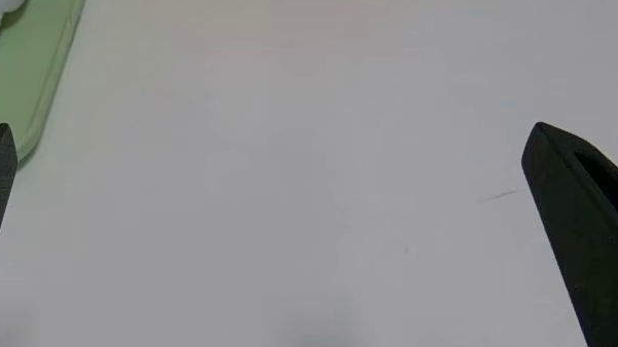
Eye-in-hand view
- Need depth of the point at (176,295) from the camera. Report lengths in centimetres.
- It's about 22.4 cm away.
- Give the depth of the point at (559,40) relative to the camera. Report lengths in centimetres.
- It's 38.3 cm away.
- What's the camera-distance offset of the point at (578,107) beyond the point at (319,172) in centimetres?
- 5.9 cm farther.
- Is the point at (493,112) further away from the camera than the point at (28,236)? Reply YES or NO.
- YES
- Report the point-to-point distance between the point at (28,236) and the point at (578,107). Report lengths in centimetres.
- That's roughly 25.7 cm.
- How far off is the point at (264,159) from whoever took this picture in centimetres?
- Roughly 28.0 cm from the viewpoint.
